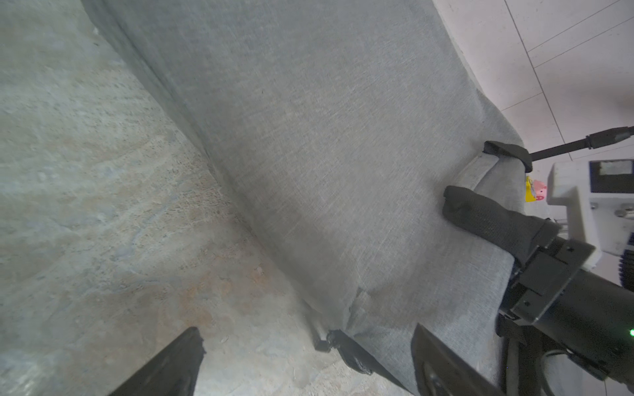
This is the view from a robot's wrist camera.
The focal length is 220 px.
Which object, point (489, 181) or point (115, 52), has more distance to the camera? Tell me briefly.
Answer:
It's point (489, 181).
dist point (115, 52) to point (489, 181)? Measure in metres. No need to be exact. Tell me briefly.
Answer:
I get 0.30 m.
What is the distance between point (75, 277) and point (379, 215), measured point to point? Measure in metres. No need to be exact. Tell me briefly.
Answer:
Roughly 0.16 m.
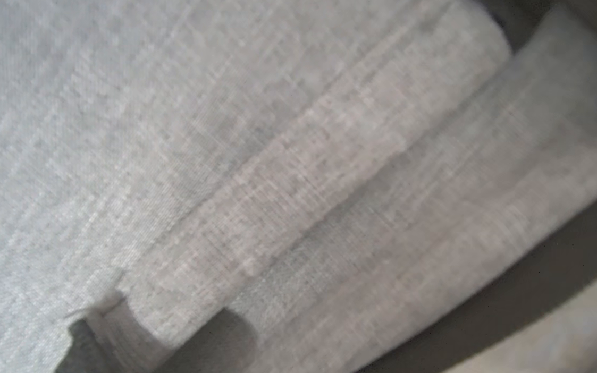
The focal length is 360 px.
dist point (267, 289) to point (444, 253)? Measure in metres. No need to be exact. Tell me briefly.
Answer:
I get 0.04 m.
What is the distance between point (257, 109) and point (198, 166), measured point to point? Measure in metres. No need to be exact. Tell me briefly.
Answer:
Roughly 0.02 m.
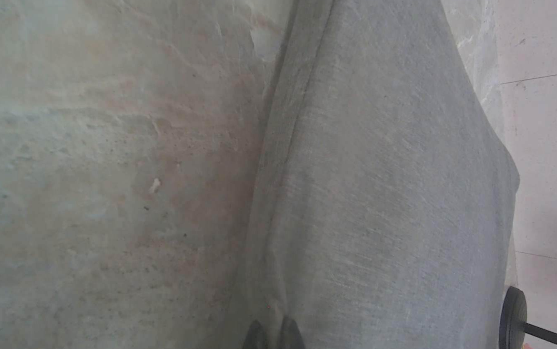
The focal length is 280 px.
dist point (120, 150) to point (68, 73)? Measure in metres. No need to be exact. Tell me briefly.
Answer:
I get 0.03 m.
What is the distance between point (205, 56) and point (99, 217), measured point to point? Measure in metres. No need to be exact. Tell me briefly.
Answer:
Roughly 0.07 m.
